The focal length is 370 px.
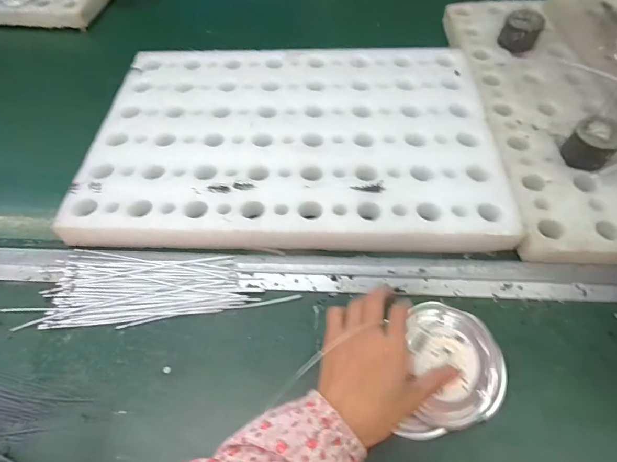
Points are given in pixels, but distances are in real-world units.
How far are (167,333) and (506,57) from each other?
65.8 cm

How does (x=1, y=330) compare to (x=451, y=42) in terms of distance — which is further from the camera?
(x=451, y=42)

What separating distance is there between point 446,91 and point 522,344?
375 millimetres

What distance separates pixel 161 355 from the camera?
381 mm

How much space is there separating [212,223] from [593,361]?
1.400ft

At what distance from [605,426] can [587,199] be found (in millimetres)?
249

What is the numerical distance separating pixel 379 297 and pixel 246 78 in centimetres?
43.6

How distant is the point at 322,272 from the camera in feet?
1.399

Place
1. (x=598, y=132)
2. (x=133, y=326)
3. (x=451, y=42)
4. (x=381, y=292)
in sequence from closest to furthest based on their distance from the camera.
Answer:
(x=381, y=292) < (x=133, y=326) < (x=598, y=132) < (x=451, y=42)

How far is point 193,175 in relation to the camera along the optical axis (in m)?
0.473

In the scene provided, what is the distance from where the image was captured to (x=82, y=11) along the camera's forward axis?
0.751 metres

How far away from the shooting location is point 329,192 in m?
0.452

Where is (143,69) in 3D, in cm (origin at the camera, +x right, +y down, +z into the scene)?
(-27.6, -26.9, 60.6)

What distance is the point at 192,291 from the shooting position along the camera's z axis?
0.413 m

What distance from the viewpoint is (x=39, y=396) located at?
1.177 feet

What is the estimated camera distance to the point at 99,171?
0.485 meters

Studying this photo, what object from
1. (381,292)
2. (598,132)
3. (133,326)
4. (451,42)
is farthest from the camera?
(451,42)

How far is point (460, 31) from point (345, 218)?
0.483 m

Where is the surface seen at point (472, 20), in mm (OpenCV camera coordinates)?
(298, -386, 677)

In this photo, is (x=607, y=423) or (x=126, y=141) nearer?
(x=607, y=423)

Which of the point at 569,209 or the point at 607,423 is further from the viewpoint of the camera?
the point at 569,209

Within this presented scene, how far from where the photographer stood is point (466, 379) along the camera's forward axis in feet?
1.134

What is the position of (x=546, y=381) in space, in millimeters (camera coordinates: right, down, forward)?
(235, 149, 369)
